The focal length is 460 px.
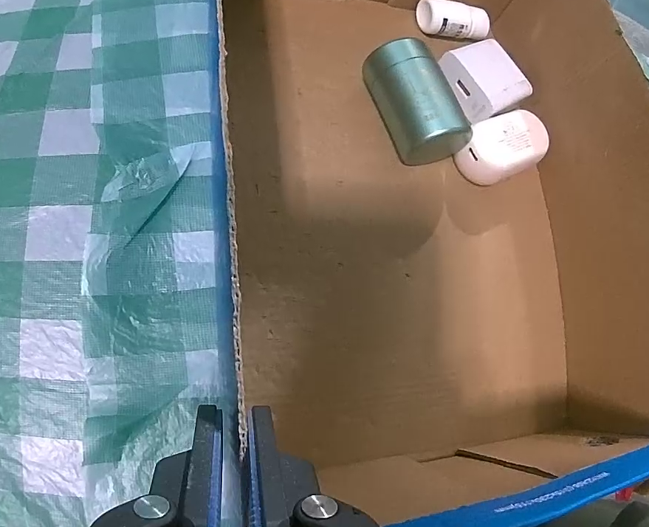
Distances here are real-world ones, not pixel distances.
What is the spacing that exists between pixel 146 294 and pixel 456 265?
17.0 centimetres

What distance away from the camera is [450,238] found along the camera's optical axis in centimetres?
25.8

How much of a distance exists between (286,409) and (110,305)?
10.0 cm

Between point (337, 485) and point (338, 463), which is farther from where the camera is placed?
point (338, 463)

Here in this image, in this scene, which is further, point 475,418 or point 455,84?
point 455,84

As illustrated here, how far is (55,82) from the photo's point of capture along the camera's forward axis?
218 mm

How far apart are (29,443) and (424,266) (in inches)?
8.97

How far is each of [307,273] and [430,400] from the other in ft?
0.312

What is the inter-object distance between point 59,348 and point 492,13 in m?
0.369

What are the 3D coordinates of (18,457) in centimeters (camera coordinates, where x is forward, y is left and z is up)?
(17.0, 14.6, -9.5)

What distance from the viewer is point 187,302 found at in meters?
0.210

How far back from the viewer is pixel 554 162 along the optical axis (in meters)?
0.277

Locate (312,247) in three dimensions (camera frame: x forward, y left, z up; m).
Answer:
(0.234, 0.006, 0.008)

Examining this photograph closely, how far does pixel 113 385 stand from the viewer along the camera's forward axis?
0.192 meters

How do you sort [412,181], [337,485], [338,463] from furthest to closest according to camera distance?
[412,181] > [338,463] > [337,485]

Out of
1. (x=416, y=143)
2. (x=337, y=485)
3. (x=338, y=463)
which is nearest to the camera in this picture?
(x=337, y=485)

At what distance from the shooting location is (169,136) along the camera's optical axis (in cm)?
22.7

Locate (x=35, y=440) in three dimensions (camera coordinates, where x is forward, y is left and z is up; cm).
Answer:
(17.5, 13.8, -8.6)

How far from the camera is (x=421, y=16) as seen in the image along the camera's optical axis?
282 millimetres

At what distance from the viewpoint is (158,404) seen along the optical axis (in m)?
0.196

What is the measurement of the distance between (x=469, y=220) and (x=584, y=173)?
0.088m

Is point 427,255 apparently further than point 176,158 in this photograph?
Yes

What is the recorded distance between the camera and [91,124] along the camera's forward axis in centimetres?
21.8
